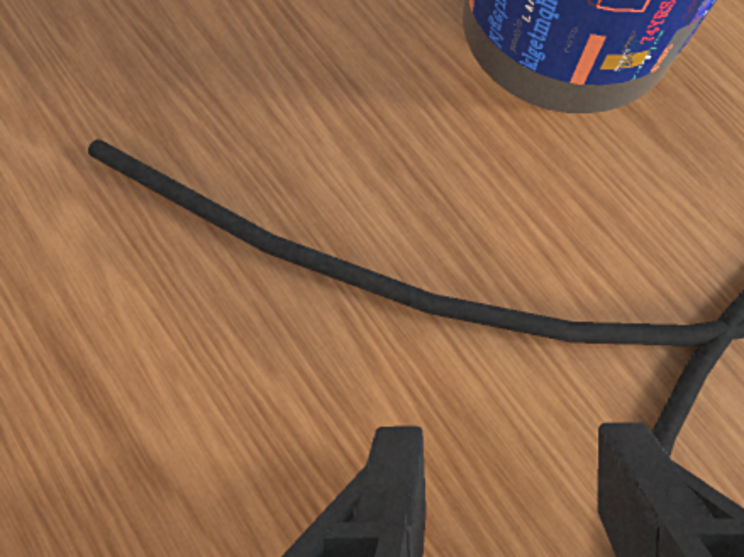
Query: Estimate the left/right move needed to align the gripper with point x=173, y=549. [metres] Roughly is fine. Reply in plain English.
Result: About 0.08 m to the left.
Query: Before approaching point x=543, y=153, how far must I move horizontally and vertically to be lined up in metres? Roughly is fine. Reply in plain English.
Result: Slide 0.01 m to the right and 0.06 m up.
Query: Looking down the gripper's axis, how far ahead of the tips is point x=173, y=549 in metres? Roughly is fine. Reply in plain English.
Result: Still 0.01 m.
